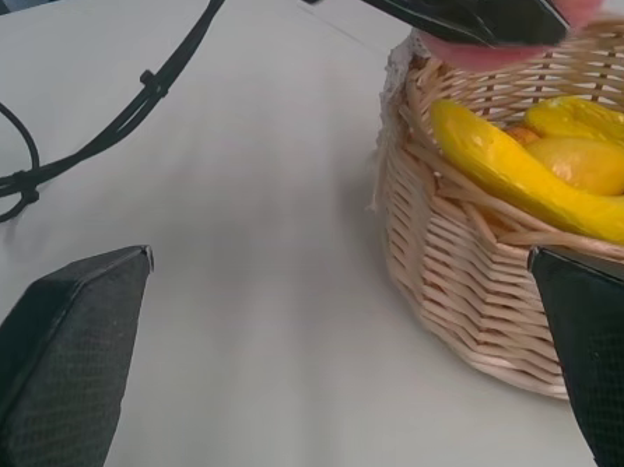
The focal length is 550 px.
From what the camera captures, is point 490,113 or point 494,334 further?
point 490,113

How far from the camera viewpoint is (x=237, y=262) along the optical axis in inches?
12.18

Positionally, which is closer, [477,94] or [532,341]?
[532,341]

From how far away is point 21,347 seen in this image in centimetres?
6.3

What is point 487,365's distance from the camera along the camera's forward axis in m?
0.239

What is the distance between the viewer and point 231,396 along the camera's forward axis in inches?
9.96

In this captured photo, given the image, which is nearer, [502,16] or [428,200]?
[502,16]

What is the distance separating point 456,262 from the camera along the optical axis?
220 mm

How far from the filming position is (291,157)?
37.2 centimetres

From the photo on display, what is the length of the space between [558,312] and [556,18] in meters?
0.075

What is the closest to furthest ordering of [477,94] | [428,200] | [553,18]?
1. [553,18]
2. [428,200]
3. [477,94]

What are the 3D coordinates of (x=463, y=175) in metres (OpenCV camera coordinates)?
(0.058, -0.022, 0.211)

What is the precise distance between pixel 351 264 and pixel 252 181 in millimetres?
98

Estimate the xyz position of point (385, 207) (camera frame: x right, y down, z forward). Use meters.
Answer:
(0.035, -0.013, 0.269)

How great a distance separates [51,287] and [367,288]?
0.224 metres

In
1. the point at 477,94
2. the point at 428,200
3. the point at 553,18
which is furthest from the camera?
the point at 477,94

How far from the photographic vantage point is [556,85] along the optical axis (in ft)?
1.092

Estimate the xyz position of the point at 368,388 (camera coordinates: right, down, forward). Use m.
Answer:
(0.025, 0.069, 0.250)

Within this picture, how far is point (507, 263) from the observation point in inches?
7.97

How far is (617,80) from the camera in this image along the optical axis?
0.326 meters

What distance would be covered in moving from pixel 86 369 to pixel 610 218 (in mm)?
209

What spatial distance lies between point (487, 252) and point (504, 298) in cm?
2.2

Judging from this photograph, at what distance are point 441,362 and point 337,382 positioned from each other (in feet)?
0.159
